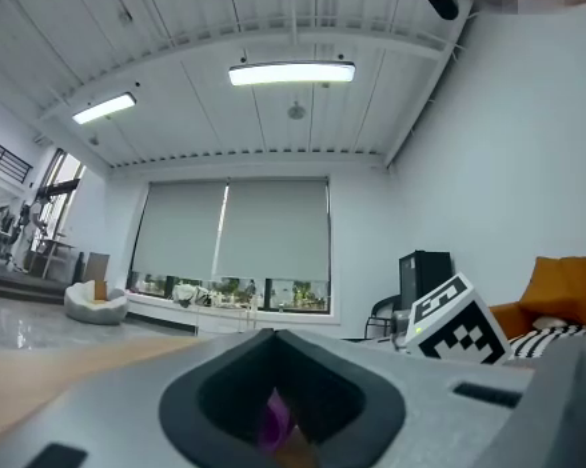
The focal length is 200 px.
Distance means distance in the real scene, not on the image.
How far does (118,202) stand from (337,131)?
168.49 inches

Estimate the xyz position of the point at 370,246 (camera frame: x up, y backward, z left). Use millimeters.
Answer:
(-181, -2982, -1176)

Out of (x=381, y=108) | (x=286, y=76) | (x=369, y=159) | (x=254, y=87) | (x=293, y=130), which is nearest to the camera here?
(x=286, y=76)

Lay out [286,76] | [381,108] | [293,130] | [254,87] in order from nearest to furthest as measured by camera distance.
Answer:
[286,76] < [254,87] < [381,108] < [293,130]

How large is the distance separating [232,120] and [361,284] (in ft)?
9.85

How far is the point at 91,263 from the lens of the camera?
277.3 cm

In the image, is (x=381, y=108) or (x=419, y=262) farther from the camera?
(x=381, y=108)

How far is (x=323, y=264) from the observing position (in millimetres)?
3026

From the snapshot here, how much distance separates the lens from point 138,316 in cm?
253.3

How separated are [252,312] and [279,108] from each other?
2.79 m

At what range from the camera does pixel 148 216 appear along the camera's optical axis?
3.31m

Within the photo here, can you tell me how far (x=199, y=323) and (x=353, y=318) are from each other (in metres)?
2.03

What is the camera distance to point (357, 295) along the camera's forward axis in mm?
2779

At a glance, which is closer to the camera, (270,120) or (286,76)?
(286,76)

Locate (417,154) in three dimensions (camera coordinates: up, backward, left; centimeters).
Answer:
(109.8, -248.4, -173.2)

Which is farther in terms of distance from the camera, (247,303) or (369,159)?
(369,159)

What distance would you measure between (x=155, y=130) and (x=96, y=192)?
7.845 ft

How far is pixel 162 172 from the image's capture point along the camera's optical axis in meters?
3.33

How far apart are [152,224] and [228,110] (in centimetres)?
250.1

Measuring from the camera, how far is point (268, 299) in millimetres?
2890

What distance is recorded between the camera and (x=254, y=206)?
3.32 metres

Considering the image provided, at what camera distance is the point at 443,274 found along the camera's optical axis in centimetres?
177.0

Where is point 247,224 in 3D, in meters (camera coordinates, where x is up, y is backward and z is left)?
(0.155, -3.224, 0.741)
